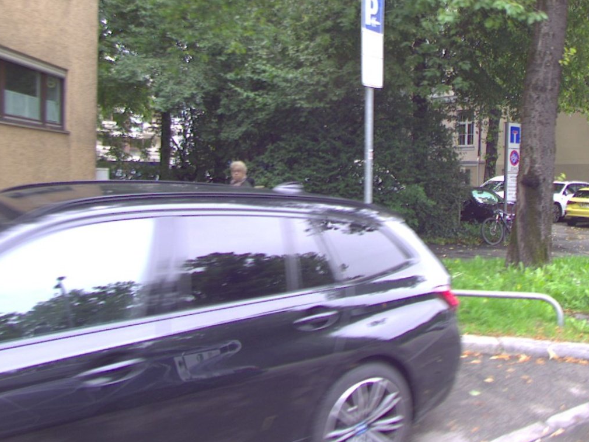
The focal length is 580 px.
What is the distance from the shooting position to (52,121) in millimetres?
11753

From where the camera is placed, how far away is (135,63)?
1410cm

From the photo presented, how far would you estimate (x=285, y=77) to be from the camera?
13.7 m

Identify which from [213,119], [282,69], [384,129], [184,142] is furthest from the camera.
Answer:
[184,142]

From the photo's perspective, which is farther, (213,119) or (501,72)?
(501,72)

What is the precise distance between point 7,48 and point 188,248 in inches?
330

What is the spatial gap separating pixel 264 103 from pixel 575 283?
8460 millimetres

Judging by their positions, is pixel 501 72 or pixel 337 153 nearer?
pixel 337 153

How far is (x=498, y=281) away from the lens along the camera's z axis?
21.9 feet

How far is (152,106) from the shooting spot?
14736 millimetres

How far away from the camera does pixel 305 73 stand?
11.8 m

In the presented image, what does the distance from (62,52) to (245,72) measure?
3.85 metres

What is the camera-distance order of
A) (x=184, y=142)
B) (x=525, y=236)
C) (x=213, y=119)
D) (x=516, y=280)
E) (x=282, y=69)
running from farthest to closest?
1. (x=184, y=142)
2. (x=213, y=119)
3. (x=282, y=69)
4. (x=525, y=236)
5. (x=516, y=280)

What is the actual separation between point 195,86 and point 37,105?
3.76 metres

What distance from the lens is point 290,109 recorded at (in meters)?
13.2

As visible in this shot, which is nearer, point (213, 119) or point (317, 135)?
point (317, 135)

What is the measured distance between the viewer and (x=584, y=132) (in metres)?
30.9

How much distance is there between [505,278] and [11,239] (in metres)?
6.11

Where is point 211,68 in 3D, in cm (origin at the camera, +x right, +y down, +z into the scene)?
(-216, -385, 1504)

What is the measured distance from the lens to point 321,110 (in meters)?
12.9

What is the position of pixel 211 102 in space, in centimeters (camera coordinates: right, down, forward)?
(-216, -296, 1499)

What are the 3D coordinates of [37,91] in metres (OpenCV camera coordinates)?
(-4.97, -2.42, 11.32)

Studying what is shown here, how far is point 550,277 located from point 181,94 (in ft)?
30.8
